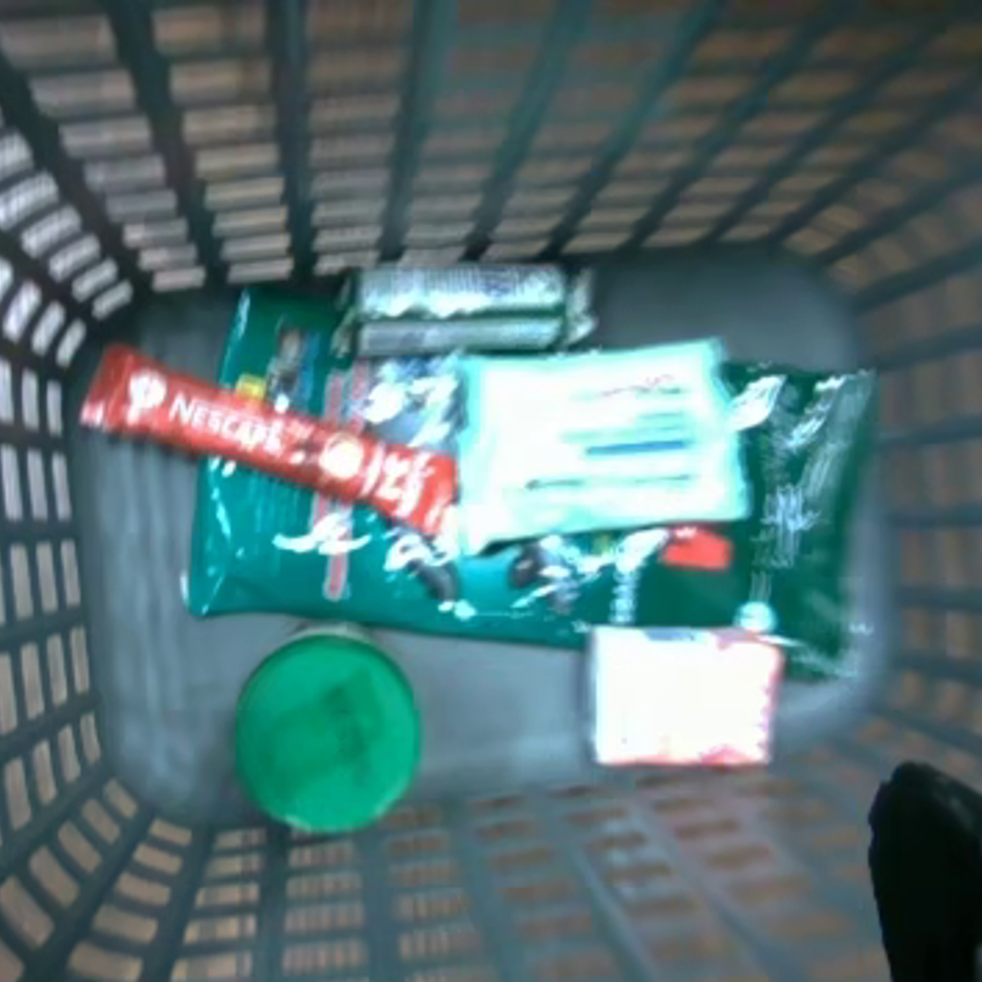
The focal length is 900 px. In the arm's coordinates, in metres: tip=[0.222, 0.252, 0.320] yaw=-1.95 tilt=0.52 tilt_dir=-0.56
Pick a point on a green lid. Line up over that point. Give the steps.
Green lid: at (331, 711)
Spot straight below the gripper: (346, 630)
Error right in the image ≈ -0.006 m
Error up in the image ≈ -0.026 m
Image right, in the arm's axes = (cos(yaw), sin(yaw)) = (cos(-1.95), sin(-1.95)) = (-0.370, -0.929)
Image up, in the arm's axes = (-sin(yaw), cos(yaw)) = (0.929, -0.370)
Move = error right × image right + error up × image up = -0.006 × (-0.370, -0.929) + (-0.026) × (0.929, -0.370) = (-0.022, 0.015) m
New position = tip + move = (0.222, 0.252) + (-0.022, 0.015) = (0.200, 0.267) m
Distance to move = √((-0.022)² + 0.015²) = 0.027 m
Lined up before the move (within 0.02 m)? 0.027 ≥ 0.02, so no
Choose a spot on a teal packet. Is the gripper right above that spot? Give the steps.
Teal packet: at (306, 556)
Spot straight below the gripper: (346, 630)
Error right in the image ≈ -0.016 m
Error up in the image ≈ 0.027 m
Image right, in the arm's axes = (cos(yaw), sin(yaw)) = (cos(-1.95), sin(-1.95)) = (-0.370, -0.929)
Image up, in the arm's axes = (-sin(yaw), cos(yaw)) = (0.929, -0.370)
Move = error right × image right + error up × image up = -0.016 × (-0.370, -0.929) + 0.027 × (0.929, -0.370) = (0.031, 0.005) m
New position = tip + move = (0.222, 0.252) + (0.031, 0.005) = (0.253, 0.257) m
Distance to move = √(0.031² + 0.005²) = 0.031 m
Lined up (within 0.02 m)? 0.031 ≥ 0.02, so no
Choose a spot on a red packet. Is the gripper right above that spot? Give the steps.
Red packet: at (156, 403)
Spot straight below the gripper: (346, 630)
Error right in the image ≈ -0.077 m
Error up in the image ≈ 0.089 m
Image right, in the arm's axes = (cos(yaw), sin(yaw)) = (cos(-1.95), sin(-1.95)) = (-0.370, -0.929)
Image up, in the arm's axes = (-sin(yaw), cos(yaw)) = (0.929, -0.370)
Move = error right × image right + error up × image up = -0.077 × (-0.370, -0.929) + 0.089 × (0.929, -0.370) = (0.111, 0.039) m
New position = tip + move = (0.222, 0.252) + (0.111, 0.039) = (0.333, 0.291) m
Distance to move = √(0.111² + 0.039²) = 0.118 m
Lined up (within 0.02 m)? 0.118 ≥ 0.02, so no
